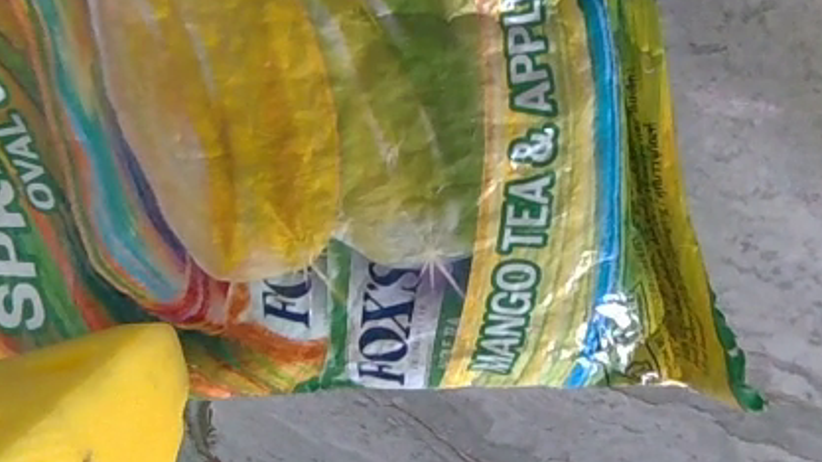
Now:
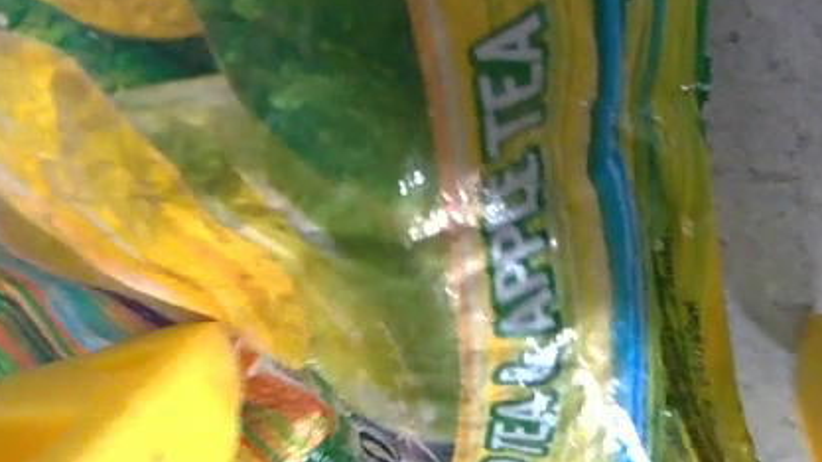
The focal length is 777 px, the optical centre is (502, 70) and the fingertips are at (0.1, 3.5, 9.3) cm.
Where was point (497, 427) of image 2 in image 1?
[509, 213]
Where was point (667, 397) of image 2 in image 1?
[633, 215]
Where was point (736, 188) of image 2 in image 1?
[680, 60]
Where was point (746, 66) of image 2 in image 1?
out of view
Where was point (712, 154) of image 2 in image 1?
[662, 21]
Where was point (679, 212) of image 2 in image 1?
[640, 52]
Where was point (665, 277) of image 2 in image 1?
[630, 104]
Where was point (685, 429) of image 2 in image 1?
[647, 252]
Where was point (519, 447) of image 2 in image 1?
[524, 239]
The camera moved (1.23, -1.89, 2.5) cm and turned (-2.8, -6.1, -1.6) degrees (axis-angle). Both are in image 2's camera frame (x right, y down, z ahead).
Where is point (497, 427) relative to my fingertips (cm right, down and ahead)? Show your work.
In image 1: (509, 213)
Lens distortion: small
With the camera's turn undone = (509, 213) rotated by (2.8, 6.1, 1.6) degrees = (588, 176)
Disparity in y = 176 − 427 = -251 px
Pixels from centre = 176 − 70 = 106 px
Depth = (focal length × move down − pixels from centre × move ahead) / disparity = (777 × (-1.89) − 106 × 2.5) / (-251) = (-1468.53 − 265) / (-251) = -1733.53 / (-251) = 6.9 cm
Right of the camera = (x − centre x) × depth / focal length = (497 − 502) × 6.9 / 777 = 0.0 cm
Down from the camera = (y − centre y) × depth / focal length = (427 − 70) × 6.9 / 777 = 3.2 cm
From the fingertips = (right, down, depth) − fingertips = (0.0, 3.2, 6.9) − (0.1, 3.5, 9.3) = (-0.1, -0.3, -2.4) cm
If I closed now, would that point be between the fingertips? maybe
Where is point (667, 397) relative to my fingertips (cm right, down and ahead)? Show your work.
In image 1: (633, 215)
Lens distortion: small
With the camera's turn undone = (633, 215) rotated by (2.8, 6.1, 1.6) degrees = (715, 184)
Disparity in y = 184 − 397 = -213 px
Pixels from centre = 184 − 70 = 114 px
Depth = (focal length × move down − pixels from centre × move ahead) / disparity = (777 × (-1.89) − 114 × 2.5) / (-213) = (-1468.53 − 285) / (-213) = -1753.53 / (-213) = 8.2 cm
Right of the camera = (x − centre x) × depth / focal length = (667 − 502) × 8.2 / 777 = 1.7 cm
Down from the camera = (y − centre y) × depth / focal length = (397 − 70) × 8.2 / 777 = 3.5 cm
From the fingertips = (right, down, depth) − fingertips = (1.7, 3.5, 8.2) − (0.1, 3.5, 9.3) = (1.6, 0.0, -1.1) cm
If I closed now, would that point be between the fingertips? yes
